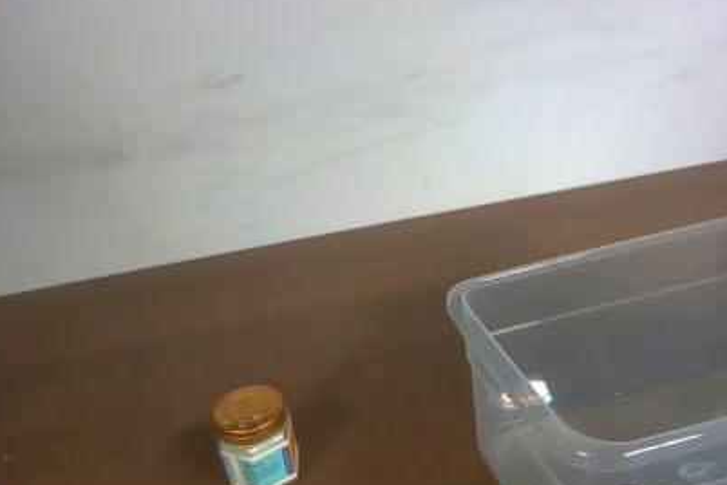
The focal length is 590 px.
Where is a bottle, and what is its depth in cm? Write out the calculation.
Position in the image: (250, 415)
Edges: (219, 449), (291, 431)
Span in pixels = √((291 - 219)² + (449 - 431)²) = 74 px
Real span ≈ 4.0 cm
Depth = focal length · real span / span in pixels = 590 · 4.0 / 74 = 31.9 cm
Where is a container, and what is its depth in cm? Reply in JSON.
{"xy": [673, 377], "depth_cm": 35.7}
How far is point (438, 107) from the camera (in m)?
0.579
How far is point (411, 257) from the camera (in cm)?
55.8
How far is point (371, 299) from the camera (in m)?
0.504
